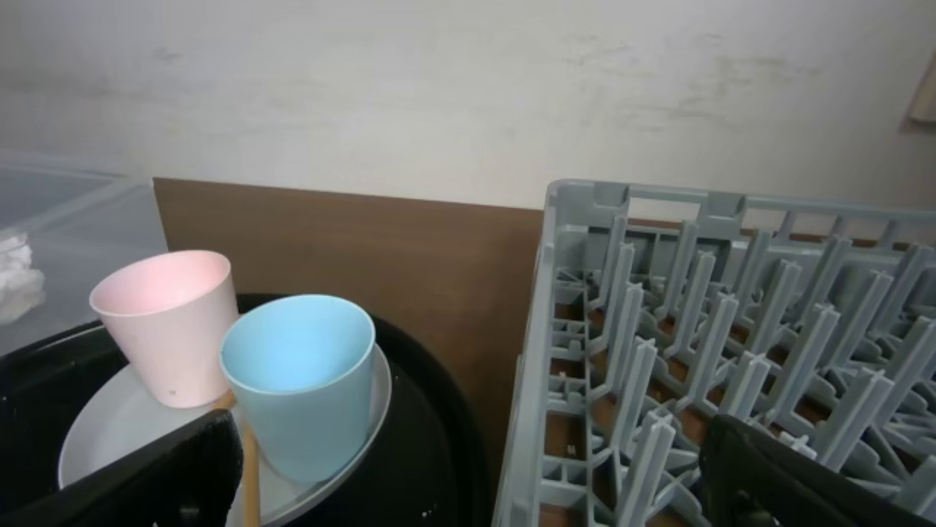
Query: Which side of the fingers is the pink cup located at (177, 328) on, and how far over?
A. 16.5 cm right B. 16.5 cm left
Result: B
Query: How much left-right adjustment before the fingers are lined up with the pale plate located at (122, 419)?
A. 21.7 cm right B. 21.7 cm left
Result: B
Query: Does the end effector have to travel left to line up with the small blue cup located at (297, 349)?
A. Yes B. No
Result: A
Query: How far past the fingertips, in the pointing direction, is the pale plate?
A. 5.8 cm B. 9.5 cm C. 15.5 cm
Result: C
Query: Along the direction of approach, how far does the pink cup located at (177, 328) lie ahead of the tips?
A. 7.7 cm B. 15.7 cm
Result: B
